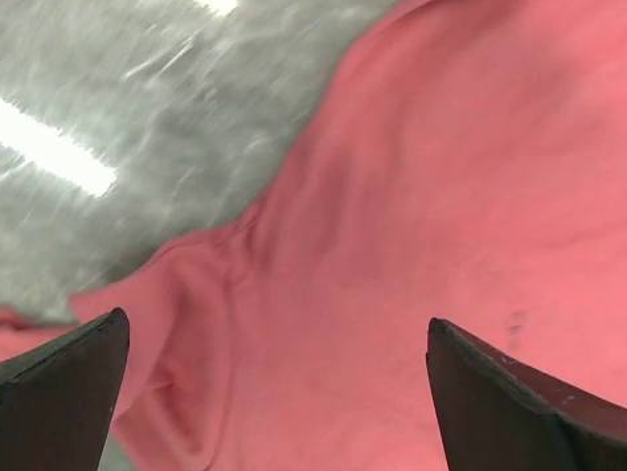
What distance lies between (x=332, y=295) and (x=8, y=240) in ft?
0.572

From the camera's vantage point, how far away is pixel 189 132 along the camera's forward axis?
0.255 metres

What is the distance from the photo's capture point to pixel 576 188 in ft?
1.039

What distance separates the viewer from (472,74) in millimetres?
278

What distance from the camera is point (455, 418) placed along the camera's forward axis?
0.398 feet

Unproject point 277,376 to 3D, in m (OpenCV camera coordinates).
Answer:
(-0.022, 0.087, 0.314)

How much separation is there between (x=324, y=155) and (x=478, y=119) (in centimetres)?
8.7

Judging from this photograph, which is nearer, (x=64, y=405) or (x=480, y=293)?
(x=64, y=405)

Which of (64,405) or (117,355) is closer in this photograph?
(64,405)

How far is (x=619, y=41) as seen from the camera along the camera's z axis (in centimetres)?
29.1

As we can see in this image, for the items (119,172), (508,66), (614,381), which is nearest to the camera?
(119,172)

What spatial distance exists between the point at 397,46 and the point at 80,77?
6.00 inches

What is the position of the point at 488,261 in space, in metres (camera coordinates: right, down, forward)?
(0.107, 0.016, 0.320)

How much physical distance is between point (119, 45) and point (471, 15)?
0.172m

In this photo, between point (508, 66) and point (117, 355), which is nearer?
point (117, 355)

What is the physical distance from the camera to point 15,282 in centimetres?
26.0

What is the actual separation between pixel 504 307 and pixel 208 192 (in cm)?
20.2

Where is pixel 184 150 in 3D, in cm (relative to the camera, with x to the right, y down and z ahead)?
(-6.4, -4.2, 25.7)

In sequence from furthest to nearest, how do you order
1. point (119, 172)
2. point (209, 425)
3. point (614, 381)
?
point (614, 381) → point (209, 425) → point (119, 172)

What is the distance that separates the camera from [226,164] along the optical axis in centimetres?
26.4

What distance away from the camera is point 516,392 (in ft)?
0.295

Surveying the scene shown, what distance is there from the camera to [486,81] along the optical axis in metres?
0.281

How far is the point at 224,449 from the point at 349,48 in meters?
0.247
